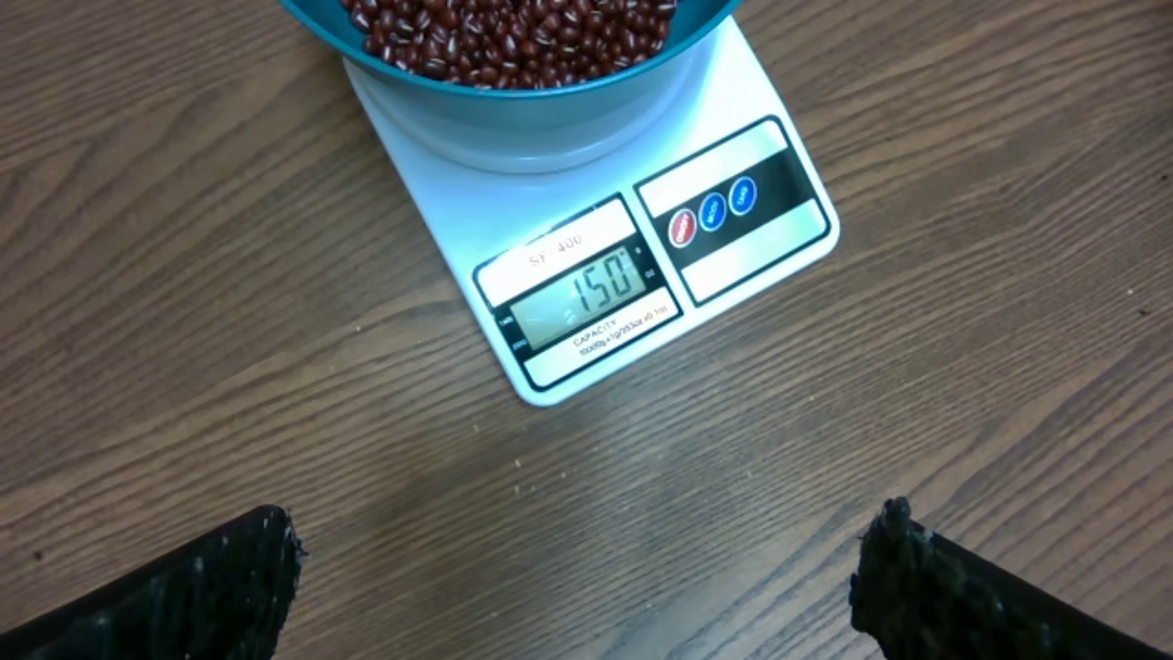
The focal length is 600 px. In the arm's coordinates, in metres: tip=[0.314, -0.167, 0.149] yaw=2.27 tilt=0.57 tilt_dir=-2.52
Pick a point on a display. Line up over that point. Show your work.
Display: pixel (600, 285)
Going straight down, the gripper lands at: (566, 455)
Gap right in the image ≈ 0.012 m
Gap up in the image ≈ 0.068 m
Image right, in the arm's axes = (cos(yaw), sin(yaw)) = (cos(2.27), sin(2.27)) = (-0.644, 0.765)
Image up, in the arm's axes = (-sin(yaw), cos(yaw)) = (-0.765, -0.644)
Move = gap right × image right + gap up × image up = 0.012 × (-0.644, 0.765) + 0.068 × (-0.765, -0.644) = (-0.060, -0.035) m
New position = tip + move = (0.314, -0.167) + (-0.060, -0.035) = (0.254, -0.202) m
Length of the move = √((-0.060)² + (-0.035)²) = 0.069 m
Lined up to begin with (within 0.02 m)? 0.069 ≥ 0.02, so no
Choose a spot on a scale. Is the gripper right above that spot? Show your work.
Scale: pixel (609, 237)
Going straight down, the gripper lands at: (566, 455)
Gap right in the image ≈ 0.016 m
Gap up in the image ≈ 0.087 m
Image right, in the arm's axes = (cos(yaw), sin(yaw)) = (cos(2.27), sin(2.27)) = (-0.644, 0.765)
Image up, in the arm's axes = (-sin(yaw), cos(yaw)) = (-0.765, -0.644)
Move = gap right × image right + gap up × image up = 0.016 × (-0.644, 0.765) + 0.087 × (-0.765, -0.644) = (-0.077, -0.044) m
New position = tip + move = (0.314, -0.167) + (-0.077, -0.044) = (0.237, -0.211) m
Length of the move = √((-0.077)² + (-0.044)²) = 0.089 m
Lined up (within 0.02 m)? 0.089 ≥ 0.02, so no
